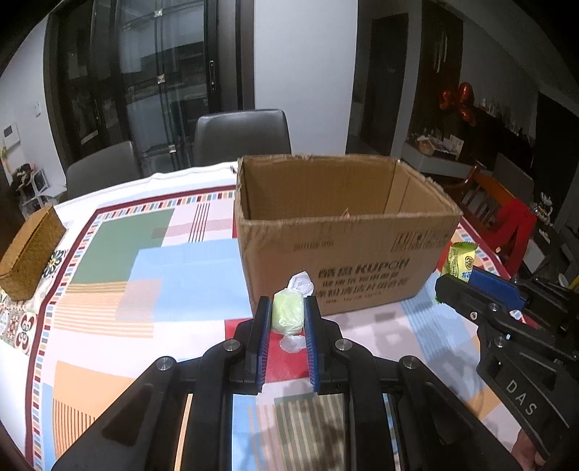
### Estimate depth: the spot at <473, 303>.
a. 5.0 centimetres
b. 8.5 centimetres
b

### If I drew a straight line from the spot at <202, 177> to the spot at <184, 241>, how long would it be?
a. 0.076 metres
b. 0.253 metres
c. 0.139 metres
b

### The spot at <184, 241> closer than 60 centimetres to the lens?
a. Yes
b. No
a

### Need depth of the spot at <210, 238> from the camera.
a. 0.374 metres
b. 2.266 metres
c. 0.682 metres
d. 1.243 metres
a

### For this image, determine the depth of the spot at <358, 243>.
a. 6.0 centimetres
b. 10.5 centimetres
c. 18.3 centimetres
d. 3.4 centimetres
c

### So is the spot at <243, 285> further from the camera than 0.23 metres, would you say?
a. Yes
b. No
a

